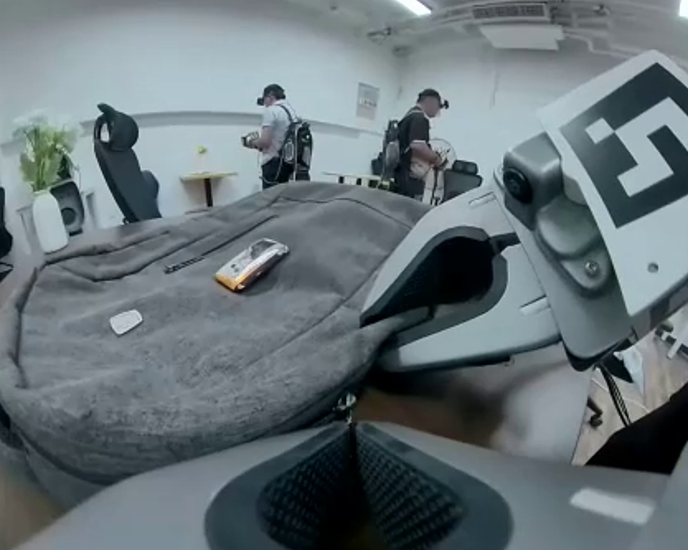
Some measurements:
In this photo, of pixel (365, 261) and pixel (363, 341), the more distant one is pixel (365, 261).
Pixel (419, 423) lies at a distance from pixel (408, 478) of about 8.1 cm.
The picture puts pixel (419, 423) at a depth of 13.3 cm.
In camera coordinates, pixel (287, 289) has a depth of 21.5 cm.
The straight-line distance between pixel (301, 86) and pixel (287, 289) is 400.8 cm.
